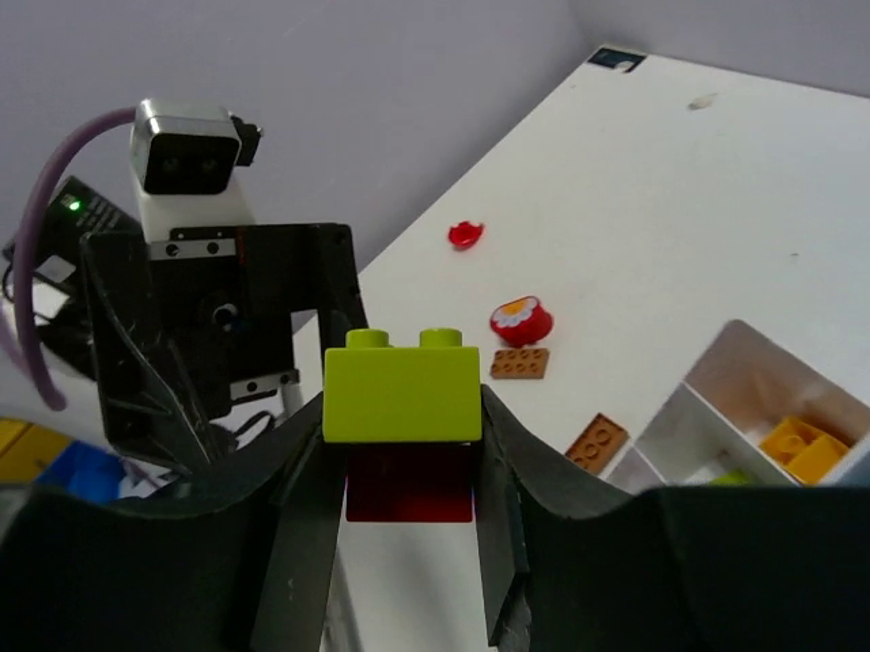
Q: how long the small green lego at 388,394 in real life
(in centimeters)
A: Around 3.1 cm
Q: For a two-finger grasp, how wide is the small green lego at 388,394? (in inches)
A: Around 0.7 in
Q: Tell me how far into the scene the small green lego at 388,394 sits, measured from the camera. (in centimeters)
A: Around 10.6 cm
